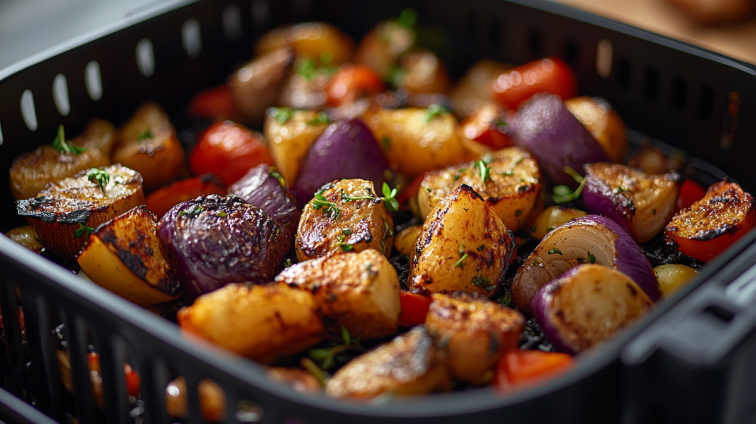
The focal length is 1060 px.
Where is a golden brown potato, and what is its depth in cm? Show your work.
Pixel: (254, 319)
Opposite edges: (177, 315), (321, 324)
Apparent size = √((321 - 177)² + (324 - 315)²) = 144 px
Real size ≈ 4.9 cm
Depth = focal length × real size / apparent size = 1060 × 4.9 / 144 = 36.1 cm
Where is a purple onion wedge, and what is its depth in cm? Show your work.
Pixel: (583, 251)
Opposite edges: (518, 269), (639, 248)
Apparent size = √((639 - 518)² + (269 - 248)²) = 123 px
Real size ≈ 4.6 cm
Depth = focal length × real size / apparent size = 1060 × 4.6 / 123 = 39.6 cm
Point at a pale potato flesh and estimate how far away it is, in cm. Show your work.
Pixel: (351, 290)
Opposite edges: (292, 265), (400, 311)
Apparent size = √((400 - 292)² + (311 - 265)²) = 117 px
Real size ≈ 4.1 cm
Depth = focal length × real size / apparent size = 1060 × 4.1 / 117 = 37.1 cm
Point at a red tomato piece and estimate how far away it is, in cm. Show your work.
Pixel: (228, 151)
Opposite edges: (189, 155), (267, 148)
Apparent size = √((267 - 189)² + (155 - 148)²) = 78 px
Real size ≈ 3.6 cm
Depth = focal length × real size / apparent size = 1060 × 3.6 / 78 = 48.9 cm
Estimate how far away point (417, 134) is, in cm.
48.1
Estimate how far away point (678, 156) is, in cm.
50.6
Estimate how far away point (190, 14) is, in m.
0.547
